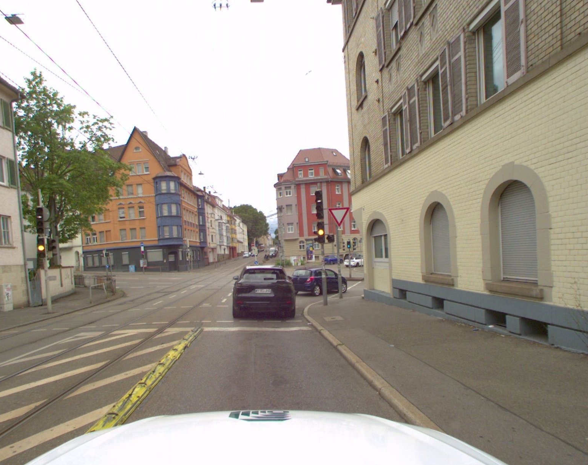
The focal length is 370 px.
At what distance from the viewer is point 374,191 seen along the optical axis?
13769 mm

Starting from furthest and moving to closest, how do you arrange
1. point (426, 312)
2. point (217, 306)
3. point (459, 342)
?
1. point (217, 306)
2. point (426, 312)
3. point (459, 342)

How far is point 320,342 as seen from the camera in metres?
7.61

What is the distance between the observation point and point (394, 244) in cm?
1207

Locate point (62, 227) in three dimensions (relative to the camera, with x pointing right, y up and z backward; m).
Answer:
(-19.50, 0.46, -29.01)

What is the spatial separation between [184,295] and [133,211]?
40.1 m

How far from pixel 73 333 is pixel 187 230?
55.3m

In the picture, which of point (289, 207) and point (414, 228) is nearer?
point (414, 228)

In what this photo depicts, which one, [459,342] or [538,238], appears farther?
[459,342]

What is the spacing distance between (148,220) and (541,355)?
55925mm

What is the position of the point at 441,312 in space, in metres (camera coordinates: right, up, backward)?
(3.45, -1.92, -9.09)

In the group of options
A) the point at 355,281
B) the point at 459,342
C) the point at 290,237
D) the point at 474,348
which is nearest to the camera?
the point at 474,348

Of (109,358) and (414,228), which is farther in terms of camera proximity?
(414,228)

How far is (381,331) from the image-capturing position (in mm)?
7915

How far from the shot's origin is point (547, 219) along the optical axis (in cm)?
597

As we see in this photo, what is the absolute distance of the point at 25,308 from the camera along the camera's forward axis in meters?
16.3

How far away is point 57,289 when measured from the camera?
2110 centimetres

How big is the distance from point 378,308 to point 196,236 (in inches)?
2399

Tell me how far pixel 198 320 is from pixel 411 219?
6.78m

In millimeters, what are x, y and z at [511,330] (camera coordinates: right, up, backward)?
(3687, -1680, -6644)

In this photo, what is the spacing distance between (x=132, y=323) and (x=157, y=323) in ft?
2.51

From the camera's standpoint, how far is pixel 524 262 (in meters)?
6.69

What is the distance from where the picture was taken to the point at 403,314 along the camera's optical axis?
33.7 feet
